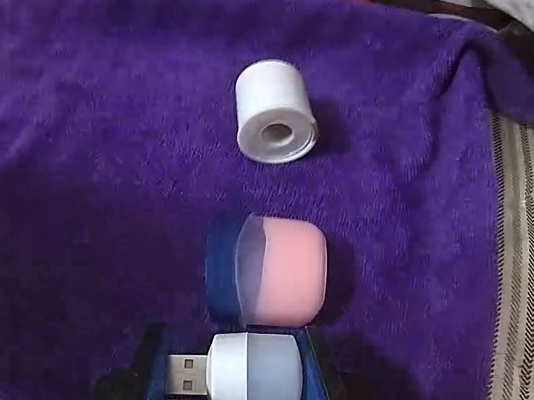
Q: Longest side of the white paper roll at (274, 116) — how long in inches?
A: Approximately 1.6 inches
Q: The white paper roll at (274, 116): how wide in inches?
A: Approximately 1.0 inches
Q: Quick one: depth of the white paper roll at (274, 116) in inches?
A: Approximately 5.9 inches
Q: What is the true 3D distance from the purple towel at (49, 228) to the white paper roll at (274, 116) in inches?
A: Approximately 3.8 inches
